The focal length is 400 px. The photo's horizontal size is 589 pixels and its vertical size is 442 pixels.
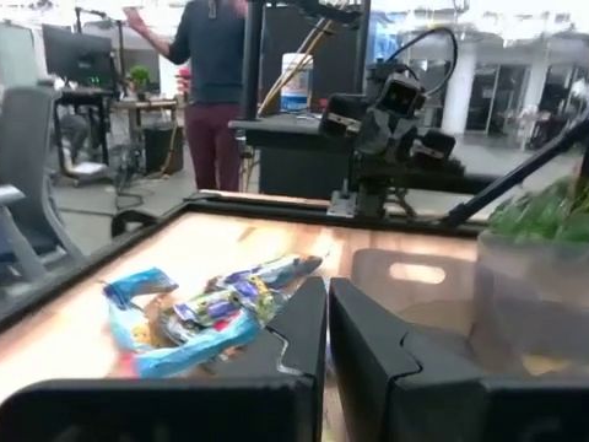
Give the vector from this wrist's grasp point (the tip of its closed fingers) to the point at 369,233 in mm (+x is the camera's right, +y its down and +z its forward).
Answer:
(123, 3, 592)

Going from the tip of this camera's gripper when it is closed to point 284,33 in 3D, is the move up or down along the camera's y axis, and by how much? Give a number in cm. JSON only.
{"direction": "up", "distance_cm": 68.9}

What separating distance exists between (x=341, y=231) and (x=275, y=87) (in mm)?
813

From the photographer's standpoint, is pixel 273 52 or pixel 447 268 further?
pixel 273 52

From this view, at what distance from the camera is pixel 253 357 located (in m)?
0.063

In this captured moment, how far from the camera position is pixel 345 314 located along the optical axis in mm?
83

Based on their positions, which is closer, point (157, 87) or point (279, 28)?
point (279, 28)

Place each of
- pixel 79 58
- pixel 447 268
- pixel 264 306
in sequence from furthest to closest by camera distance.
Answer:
pixel 79 58 > pixel 447 268 > pixel 264 306

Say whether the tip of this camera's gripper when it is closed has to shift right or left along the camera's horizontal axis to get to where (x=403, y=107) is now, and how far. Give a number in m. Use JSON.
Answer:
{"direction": "right", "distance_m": 0.134}

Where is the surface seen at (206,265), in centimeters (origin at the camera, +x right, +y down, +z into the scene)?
(-13.0, 6.6, 58.6)

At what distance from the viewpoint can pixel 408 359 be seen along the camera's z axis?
2.47 inches

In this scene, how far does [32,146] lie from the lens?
1366 mm

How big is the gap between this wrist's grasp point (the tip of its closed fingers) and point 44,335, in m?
0.407

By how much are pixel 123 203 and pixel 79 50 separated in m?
1.809

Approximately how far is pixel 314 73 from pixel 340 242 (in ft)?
3.079

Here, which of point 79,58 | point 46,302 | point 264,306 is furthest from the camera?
point 79,58

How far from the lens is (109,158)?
11.986ft

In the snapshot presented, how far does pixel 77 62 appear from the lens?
373.2 cm

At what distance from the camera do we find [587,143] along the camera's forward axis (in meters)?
0.635

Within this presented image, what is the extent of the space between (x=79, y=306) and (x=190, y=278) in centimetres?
14.5

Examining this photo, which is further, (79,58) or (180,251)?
(79,58)

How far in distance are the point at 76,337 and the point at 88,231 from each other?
7.865 feet

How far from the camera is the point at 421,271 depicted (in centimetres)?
57.4

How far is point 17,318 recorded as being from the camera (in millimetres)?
426

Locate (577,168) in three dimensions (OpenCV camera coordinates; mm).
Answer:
(465, -86, 653)

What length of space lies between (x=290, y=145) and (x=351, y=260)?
55.9 cm

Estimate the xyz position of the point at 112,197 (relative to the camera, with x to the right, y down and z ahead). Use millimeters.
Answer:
(-1425, -187, 3085)
